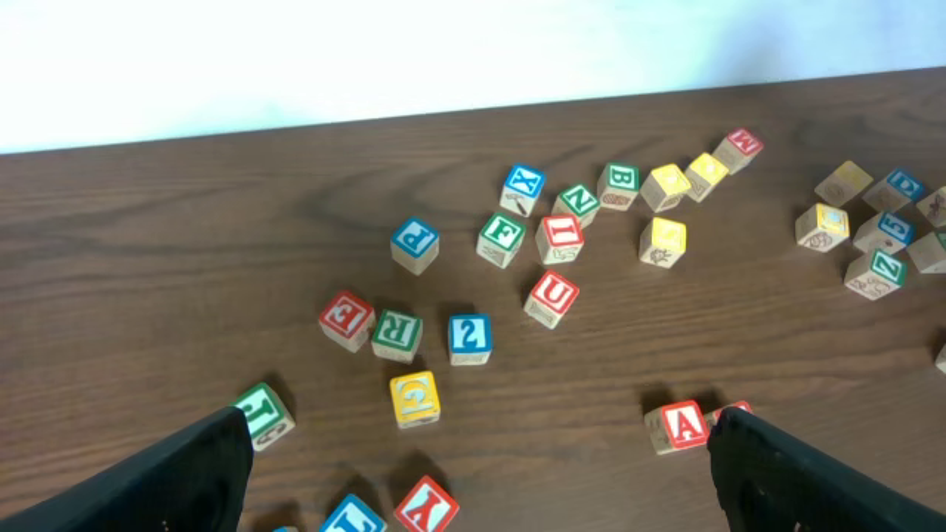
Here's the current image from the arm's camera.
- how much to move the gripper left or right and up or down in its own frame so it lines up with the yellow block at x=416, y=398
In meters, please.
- 0.04 m left, 0.15 m down
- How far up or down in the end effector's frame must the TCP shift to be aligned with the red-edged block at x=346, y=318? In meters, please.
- 0.12 m down
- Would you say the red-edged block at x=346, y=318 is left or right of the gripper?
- left
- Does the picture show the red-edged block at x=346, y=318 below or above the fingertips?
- above
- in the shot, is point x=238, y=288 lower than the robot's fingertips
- no
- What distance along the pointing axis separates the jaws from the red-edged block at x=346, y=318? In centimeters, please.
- approx. 23 cm
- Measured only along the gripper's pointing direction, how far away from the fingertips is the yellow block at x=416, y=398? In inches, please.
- approx. 7 in
